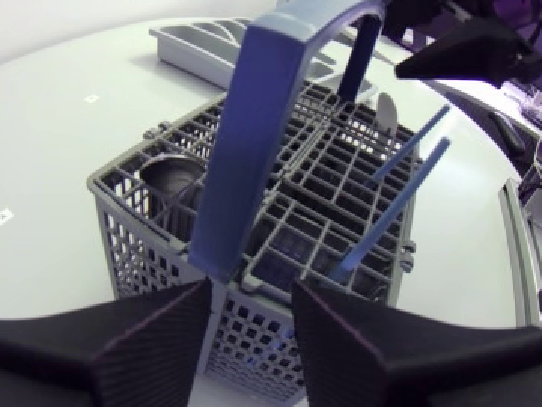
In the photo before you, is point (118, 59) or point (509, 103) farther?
point (509, 103)

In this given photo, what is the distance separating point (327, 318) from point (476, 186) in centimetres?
55.9

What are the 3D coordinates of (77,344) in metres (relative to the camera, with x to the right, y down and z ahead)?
(-0.029, 0.021, 0.042)

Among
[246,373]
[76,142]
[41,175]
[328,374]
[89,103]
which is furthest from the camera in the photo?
[89,103]

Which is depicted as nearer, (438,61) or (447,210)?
(438,61)

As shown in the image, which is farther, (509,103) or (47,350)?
(509,103)

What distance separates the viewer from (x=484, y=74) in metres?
0.189

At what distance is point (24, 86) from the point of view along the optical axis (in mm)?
401

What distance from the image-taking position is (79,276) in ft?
0.752

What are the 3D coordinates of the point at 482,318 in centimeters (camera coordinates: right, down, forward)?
(22.5, 12.3, 29.8)

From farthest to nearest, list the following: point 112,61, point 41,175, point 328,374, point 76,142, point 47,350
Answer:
point 112,61 → point 76,142 → point 41,175 → point 328,374 → point 47,350

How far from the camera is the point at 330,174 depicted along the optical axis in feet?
0.641

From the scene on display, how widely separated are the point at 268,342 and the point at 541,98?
213.4 cm

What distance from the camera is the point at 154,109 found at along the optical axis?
428 millimetres

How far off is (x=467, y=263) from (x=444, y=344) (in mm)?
377

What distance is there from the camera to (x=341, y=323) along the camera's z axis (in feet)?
0.217

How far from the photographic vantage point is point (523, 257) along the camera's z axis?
35.7 centimetres

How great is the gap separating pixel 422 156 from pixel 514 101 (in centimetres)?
141.8

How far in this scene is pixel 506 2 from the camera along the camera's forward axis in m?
0.180

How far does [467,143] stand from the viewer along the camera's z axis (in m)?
0.645

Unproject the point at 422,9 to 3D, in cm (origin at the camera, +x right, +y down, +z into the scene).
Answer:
(13.7, -17.2, 24.8)

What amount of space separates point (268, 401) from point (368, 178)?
0.157 meters

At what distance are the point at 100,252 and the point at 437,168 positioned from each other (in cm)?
49.7
